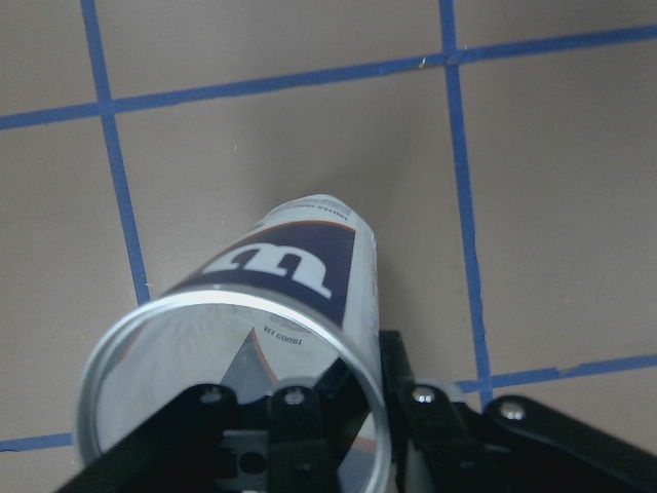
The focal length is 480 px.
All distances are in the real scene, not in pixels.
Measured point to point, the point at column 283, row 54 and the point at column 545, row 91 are 0.184 metres apart.
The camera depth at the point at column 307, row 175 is 0.341 metres.
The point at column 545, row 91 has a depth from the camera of 0.335 metres.
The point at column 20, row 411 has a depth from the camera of 0.362 metres.
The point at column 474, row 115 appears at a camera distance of 0.337 metres.
